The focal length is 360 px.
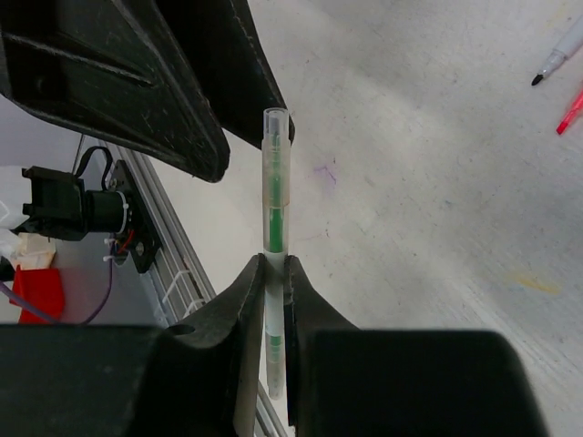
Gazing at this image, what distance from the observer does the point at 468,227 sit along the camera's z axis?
0.21 metres

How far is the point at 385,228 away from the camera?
24.9cm

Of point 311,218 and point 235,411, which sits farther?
point 311,218

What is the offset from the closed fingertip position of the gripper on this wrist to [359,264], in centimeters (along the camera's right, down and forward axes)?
(5.6, 1.3, 11.4)

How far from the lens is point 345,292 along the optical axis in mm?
271

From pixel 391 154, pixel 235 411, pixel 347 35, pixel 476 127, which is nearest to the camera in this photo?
pixel 235 411

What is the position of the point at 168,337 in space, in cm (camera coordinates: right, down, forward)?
(-1.4, 1.3, 4.1)

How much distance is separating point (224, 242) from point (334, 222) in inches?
5.83

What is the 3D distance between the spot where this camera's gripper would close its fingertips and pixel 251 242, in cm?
20.3

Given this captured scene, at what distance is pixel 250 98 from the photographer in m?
0.14

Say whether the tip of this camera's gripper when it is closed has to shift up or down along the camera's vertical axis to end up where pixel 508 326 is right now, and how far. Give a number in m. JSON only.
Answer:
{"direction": "down", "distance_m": 0.040}

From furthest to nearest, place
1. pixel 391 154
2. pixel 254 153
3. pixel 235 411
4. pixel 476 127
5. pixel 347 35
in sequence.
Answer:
pixel 254 153, pixel 347 35, pixel 391 154, pixel 476 127, pixel 235 411

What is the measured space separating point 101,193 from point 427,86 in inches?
18.08

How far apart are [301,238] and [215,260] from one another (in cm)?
13.1

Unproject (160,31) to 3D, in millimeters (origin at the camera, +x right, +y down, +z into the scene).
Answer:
(-38, -57, 104)

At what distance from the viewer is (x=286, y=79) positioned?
323mm

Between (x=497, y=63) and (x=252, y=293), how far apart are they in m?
0.20

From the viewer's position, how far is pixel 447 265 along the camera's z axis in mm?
219

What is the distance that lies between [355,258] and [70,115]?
0.20 m

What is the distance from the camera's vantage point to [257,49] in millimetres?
136

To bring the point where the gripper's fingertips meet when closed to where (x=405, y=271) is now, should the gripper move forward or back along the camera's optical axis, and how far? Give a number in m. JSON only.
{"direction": "forward", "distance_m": 0.088}

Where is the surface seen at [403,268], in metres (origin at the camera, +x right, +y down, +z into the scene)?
(0.075, 0.030, 0.239)

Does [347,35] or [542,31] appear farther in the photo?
[347,35]

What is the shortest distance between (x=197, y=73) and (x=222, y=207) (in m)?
0.24

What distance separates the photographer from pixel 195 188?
16.80 inches

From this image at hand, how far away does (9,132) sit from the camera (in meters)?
0.67

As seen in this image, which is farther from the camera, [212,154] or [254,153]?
[254,153]
